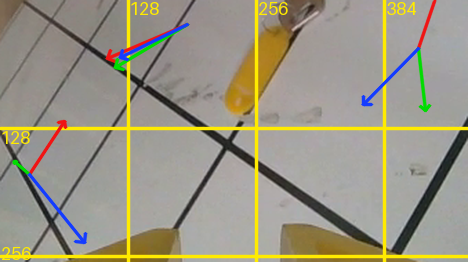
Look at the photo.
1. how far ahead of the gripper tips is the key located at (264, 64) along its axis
16.7 centimetres
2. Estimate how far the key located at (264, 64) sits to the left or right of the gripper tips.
Right by 1.9 centimetres
